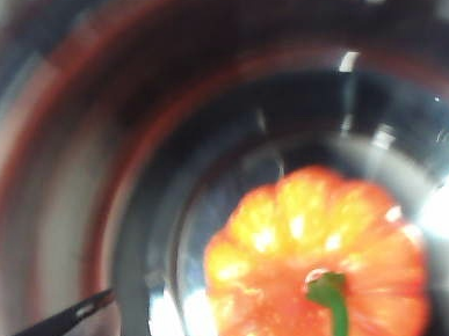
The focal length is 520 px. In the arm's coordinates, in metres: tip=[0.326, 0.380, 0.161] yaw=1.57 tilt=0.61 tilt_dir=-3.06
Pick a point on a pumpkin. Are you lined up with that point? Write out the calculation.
Pumpkin: pixel (313, 282)
Going straight down, the gripper lands at: (306, 308)
Error right in the picture ≈ 0.002 m
Error up in the picture ≈ 0.008 m
Picture right, in the arm's axes = (cos(yaw), sin(yaw)) = (cos(1.57), sin(1.57)) = (0.001, 1.000)
Picture up, in the arm's axes = (-sin(yaw), cos(yaw)) = (-1.000, 0.001)
Move = error right × picture right + error up × picture up = 0.002 × (0.001, 1.000) + 0.008 × (-1.000, 0.001) = (-0.008, 0.002) m
Goal = tip + move = (0.326, 0.380) + (-0.008, 0.002) = (0.318, 0.382) m
Length of the move = √((-0.008)² + 0.002²) = 0.008 m
Lined up (within 0.02 m)? 0.008 < 0.02, so yes
